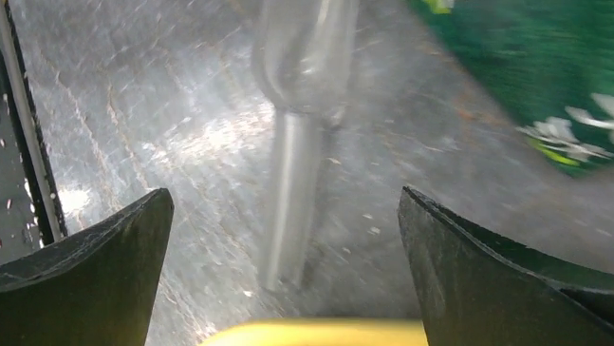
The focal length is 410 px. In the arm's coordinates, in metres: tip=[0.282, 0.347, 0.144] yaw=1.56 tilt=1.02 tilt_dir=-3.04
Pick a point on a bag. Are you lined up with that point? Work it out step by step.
Bag: pixel (594, 73)
Going straight down, the gripper lands at: (322, 200)
Offset right in the picture ~ 0.120 m
Offset up in the picture ~ 0.048 m
Picture right, in the arm's axes = (cos(yaw), sin(yaw)) = (cos(1.56), sin(1.56)) = (0.011, 1.000)
Picture up, in the arm's axes = (-sin(yaw), cos(yaw)) = (-1.000, 0.011)
Move = offset right * picture right + offset up * picture up = 0.120 * (0.011, 1.000) + 0.048 * (-1.000, 0.011) = (-0.047, 0.121) m
Target = tip + move = (0.282, 0.347) + (-0.047, 0.121) = (0.235, 0.468) m
Distance to move = sqrt((-0.047)**2 + 0.121**2) = 0.130 m
Lined up (within 0.02 m)? 0.130 >= 0.02, so no
